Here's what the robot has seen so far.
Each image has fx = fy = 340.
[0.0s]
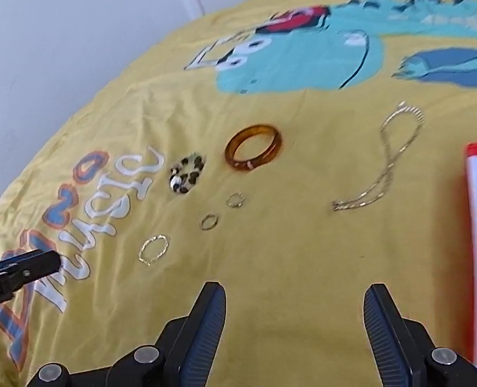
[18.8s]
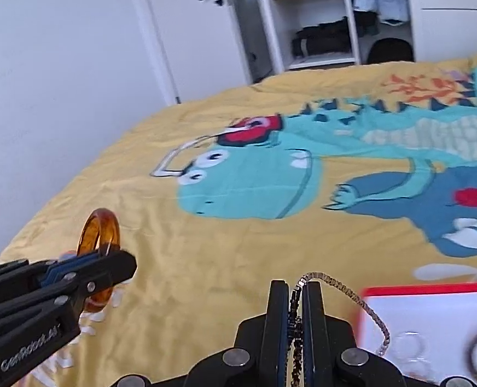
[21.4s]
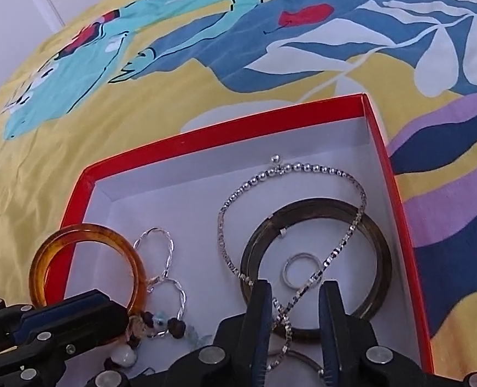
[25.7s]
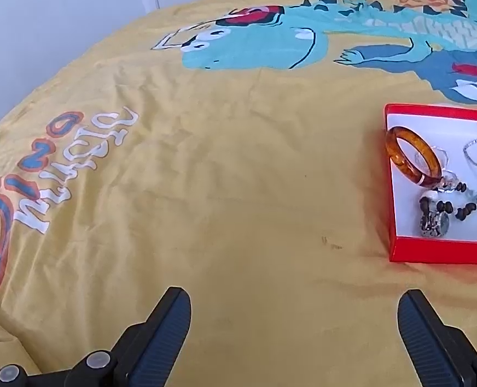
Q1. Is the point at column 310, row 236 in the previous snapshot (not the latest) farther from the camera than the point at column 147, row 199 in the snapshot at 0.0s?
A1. No.

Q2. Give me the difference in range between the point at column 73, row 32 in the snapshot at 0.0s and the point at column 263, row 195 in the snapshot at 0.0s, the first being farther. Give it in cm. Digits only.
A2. 118.5

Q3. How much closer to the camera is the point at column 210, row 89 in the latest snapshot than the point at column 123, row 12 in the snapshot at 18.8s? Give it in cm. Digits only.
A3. 156.2

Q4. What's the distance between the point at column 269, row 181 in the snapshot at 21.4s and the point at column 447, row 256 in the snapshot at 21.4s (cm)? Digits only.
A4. 11.2

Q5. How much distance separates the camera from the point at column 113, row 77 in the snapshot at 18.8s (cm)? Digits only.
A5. 210.9

